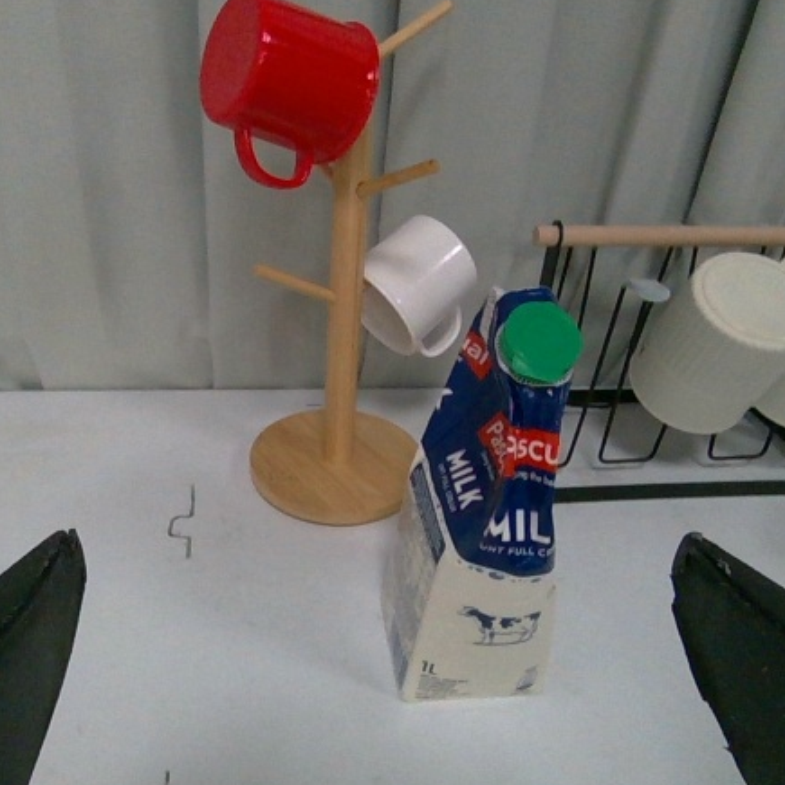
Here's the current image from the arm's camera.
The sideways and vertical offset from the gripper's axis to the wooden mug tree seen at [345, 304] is 2.0 cm right and 10.9 cm down.
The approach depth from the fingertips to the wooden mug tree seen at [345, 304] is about 33.2 cm.
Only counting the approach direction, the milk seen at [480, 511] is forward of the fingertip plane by 15.7 cm.
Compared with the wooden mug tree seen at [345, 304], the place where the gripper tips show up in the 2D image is lower.
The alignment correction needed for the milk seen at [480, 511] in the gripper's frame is 6.7 cm right and 12.6 cm down.
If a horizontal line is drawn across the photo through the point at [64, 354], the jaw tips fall below it.
